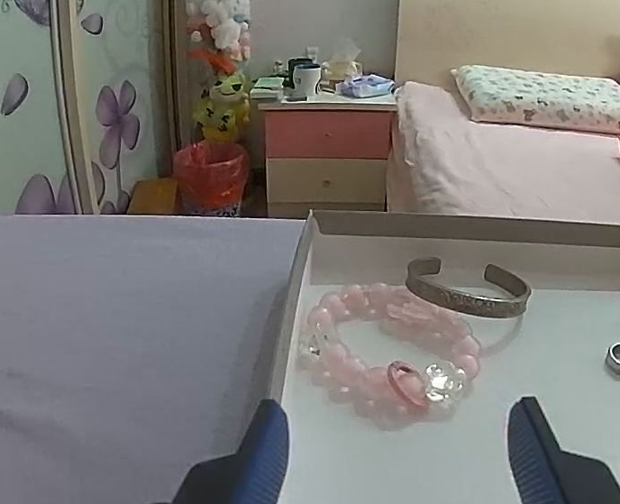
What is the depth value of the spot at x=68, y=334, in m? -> About 0.273 m
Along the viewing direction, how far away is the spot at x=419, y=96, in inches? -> About 73.7 in
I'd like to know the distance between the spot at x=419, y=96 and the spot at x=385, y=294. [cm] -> About 172.3 cm
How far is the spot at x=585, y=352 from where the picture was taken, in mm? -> About 248 mm
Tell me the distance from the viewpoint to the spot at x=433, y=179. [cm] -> About 129.9 cm
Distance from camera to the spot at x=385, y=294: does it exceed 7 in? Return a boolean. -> True
